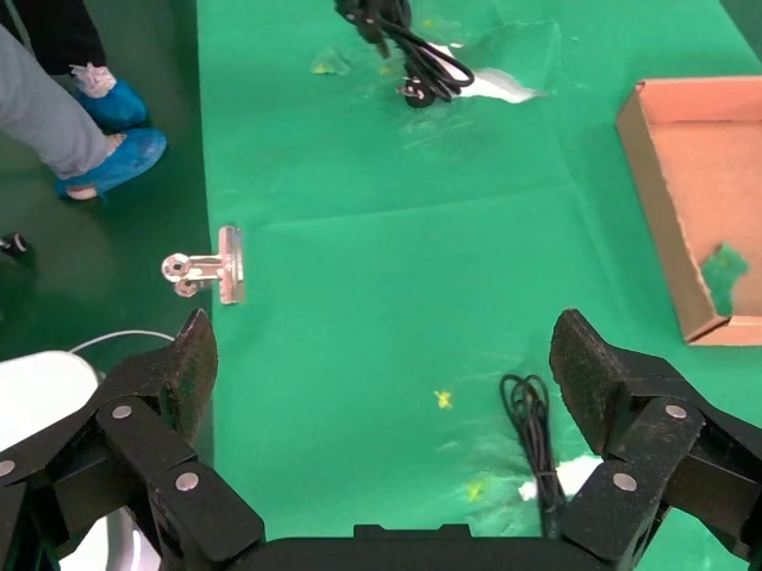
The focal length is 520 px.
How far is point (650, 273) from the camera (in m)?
0.448
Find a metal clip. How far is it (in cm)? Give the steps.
Pixel: (191, 273)
Endpoints: (162, 265), (242, 265)
Apparent size = 242 − 162 = 80 px
Actual size ≈ 6.6 cm
Depth = focal length × actual size / apparent size = 520 × 6.6 / 80 = 42.9 cm
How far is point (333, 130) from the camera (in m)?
0.523
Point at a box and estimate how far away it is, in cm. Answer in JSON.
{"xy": [735, 142], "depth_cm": 50.4}
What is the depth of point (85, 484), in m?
0.092
